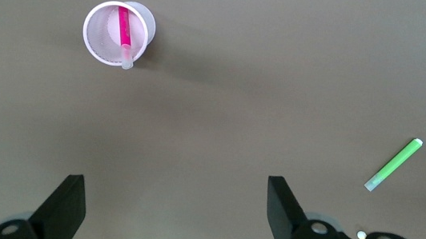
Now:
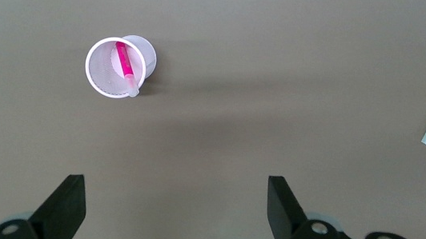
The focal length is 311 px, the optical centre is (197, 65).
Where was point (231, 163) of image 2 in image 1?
[191, 155]
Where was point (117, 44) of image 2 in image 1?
[120, 8]
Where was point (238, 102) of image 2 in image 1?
[218, 101]
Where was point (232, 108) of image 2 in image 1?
[211, 105]
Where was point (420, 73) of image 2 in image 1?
[387, 127]
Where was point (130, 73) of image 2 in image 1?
[128, 43]
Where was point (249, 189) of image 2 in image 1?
[200, 183]
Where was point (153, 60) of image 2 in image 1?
[151, 35]
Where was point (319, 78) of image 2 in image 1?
[299, 103]
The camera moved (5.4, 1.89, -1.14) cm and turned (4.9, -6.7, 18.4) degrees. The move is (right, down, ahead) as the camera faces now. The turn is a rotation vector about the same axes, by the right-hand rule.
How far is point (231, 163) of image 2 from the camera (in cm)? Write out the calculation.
Match in image 1: (191, 155)
Lens distortion: small
With the camera's turn undone = (191, 155) rotated by (-4.9, 6.7, -18.4) degrees = (262, 177)
Parallax in x = 262 - 231 = 31 px
Pixels from centre = 262 - 197 = 65 px
Depth = (focal length × move right - pixels from centre × move ahead) / parallax = (311 × 5.4 - 65 × (-1.14)) / 31 = (1679.4 - (-74.1)) / 31 = 1753.5 / 31 = 56.6 cm
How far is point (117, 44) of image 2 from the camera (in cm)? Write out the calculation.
Match in image 1: (120, 8)
Lens distortion: small
With the camera's turn undone = (120, 8) rotated by (-4.9, 6.7, -18.4) degrees = (148, 56)
Parallax in x = 148 - 117 = 31 px
Pixels from centre = 148 - 197 = -49 px
Depth = (focal length × move right - pixels from centre × move ahead) / parallax = (311 × 5.4 - (-49) × (-1.14)) / 31 = (1679.4 - 55.86) / 31 = 1623.54 / 31 = 52.4 cm
